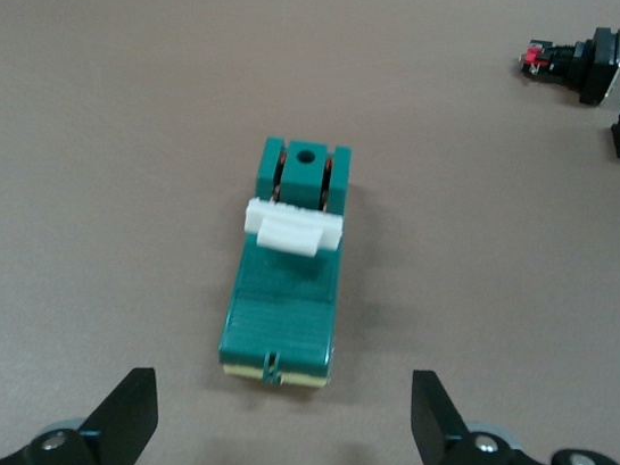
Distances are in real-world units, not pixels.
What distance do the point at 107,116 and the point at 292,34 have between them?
15.8 centimetres

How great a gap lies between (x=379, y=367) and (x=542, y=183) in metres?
0.16

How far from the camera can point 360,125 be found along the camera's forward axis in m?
0.29

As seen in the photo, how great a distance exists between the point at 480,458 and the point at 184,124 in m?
0.25

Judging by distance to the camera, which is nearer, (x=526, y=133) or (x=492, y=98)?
(x=526, y=133)

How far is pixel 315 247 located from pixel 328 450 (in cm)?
8.2

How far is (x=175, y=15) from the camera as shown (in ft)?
1.17

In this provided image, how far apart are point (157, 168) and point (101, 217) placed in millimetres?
43

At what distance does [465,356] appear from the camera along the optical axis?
0.658ft

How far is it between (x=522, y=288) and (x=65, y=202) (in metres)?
0.25

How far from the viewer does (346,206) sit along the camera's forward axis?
249mm

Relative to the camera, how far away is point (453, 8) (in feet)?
1.27

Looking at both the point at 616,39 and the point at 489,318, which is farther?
the point at 616,39

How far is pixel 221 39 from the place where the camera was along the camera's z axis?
0.34 m

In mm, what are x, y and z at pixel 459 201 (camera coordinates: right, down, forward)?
(86, -18, 255)

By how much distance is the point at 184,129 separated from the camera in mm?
279

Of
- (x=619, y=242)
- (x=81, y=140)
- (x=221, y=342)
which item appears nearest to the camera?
(x=221, y=342)

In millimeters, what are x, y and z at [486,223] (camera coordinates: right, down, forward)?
(99, -5, 247)

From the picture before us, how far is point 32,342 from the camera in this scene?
19.5 centimetres

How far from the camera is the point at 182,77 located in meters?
0.31

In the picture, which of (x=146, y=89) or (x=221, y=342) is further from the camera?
(x=146, y=89)

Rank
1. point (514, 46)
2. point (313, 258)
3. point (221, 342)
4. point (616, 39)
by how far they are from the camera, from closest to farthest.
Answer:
point (221, 342) < point (313, 258) < point (616, 39) < point (514, 46)

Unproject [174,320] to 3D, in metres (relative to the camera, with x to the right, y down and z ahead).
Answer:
(-0.063, 0.040, 0.204)
